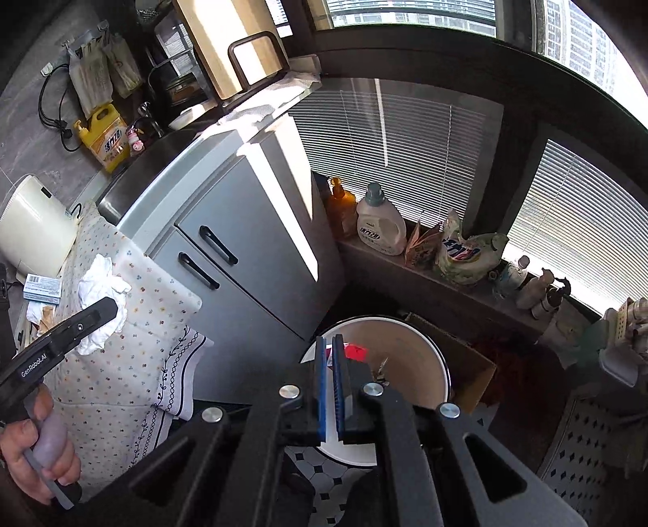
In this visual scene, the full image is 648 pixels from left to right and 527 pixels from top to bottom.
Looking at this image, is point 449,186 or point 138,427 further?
point 449,186

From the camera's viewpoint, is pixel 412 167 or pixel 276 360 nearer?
pixel 412 167

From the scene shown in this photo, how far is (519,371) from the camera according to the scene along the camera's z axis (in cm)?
66.5

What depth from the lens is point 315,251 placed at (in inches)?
30.37

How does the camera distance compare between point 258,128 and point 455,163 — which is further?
point 455,163

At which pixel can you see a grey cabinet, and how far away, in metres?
[251,227], 0.508 metres

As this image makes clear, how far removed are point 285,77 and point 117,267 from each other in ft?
1.704

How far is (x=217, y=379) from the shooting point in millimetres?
602

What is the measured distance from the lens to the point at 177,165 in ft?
1.146

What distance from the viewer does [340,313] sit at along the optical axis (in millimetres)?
1108

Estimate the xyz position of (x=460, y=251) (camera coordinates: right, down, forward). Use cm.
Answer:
(35.5, -6.8, 57.8)

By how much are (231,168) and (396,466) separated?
1.532 ft

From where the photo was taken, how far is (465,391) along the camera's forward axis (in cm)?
60.9

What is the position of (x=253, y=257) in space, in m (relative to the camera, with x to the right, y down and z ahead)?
(-0.160, -0.048, 0.551)

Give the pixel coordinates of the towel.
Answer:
(96, 282)

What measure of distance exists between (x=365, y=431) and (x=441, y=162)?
0.624 metres

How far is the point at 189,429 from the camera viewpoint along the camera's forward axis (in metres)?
0.055

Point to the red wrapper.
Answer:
[357,351]

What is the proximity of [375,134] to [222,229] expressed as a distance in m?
0.442

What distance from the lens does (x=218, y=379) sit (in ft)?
1.996

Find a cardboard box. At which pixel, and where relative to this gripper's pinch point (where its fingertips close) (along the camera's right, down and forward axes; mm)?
(470, 365), offset (412, 209, 454)
